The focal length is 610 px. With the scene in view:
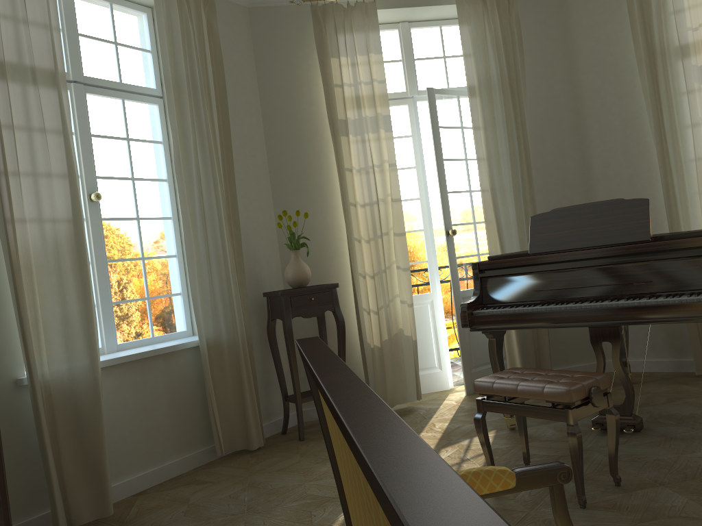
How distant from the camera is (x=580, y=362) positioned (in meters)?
5.43

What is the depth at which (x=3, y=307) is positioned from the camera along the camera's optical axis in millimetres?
3296

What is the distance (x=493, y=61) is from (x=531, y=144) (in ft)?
2.60

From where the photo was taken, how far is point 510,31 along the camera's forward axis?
17.0ft

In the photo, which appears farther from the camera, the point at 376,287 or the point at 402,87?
the point at 402,87

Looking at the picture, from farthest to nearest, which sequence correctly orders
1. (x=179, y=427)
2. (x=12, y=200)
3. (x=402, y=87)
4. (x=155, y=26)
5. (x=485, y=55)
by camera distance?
1. (x=402, y=87)
2. (x=485, y=55)
3. (x=155, y=26)
4. (x=179, y=427)
5. (x=12, y=200)

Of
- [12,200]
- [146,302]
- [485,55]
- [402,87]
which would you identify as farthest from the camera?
[402,87]

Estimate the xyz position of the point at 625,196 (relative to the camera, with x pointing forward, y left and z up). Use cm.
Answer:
(528, -239, 57)

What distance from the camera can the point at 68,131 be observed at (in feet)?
11.3

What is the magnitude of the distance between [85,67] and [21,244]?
1561mm

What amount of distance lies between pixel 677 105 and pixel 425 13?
88.8 inches

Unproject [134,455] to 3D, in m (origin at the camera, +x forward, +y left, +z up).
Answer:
(3.82, 1.36, -1.21)

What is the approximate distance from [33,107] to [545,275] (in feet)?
10.3

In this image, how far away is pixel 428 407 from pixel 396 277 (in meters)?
1.11

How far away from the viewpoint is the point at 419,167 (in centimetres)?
556

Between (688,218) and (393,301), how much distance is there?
247 centimetres

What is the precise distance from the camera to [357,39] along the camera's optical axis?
198 inches

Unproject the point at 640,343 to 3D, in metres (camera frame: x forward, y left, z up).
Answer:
(5.30, -2.52, -0.70)

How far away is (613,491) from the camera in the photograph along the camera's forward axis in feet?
9.59

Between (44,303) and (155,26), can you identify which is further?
(155,26)

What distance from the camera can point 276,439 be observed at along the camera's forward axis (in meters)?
4.62

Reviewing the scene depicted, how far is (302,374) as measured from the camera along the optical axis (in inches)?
200

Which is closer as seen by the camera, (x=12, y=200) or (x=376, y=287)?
(x=12, y=200)
